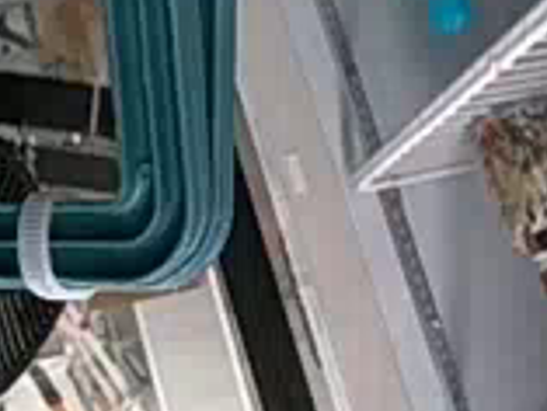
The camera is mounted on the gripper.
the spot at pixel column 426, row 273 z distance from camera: 65.2 centimetres
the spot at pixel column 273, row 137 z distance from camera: 65.8 centimetres
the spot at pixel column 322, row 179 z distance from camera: 65.3 centimetres
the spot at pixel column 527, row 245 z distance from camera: 51.1 centimetres
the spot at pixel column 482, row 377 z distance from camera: 63.5 centimetres
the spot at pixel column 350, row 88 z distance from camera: 68.6 centimetres
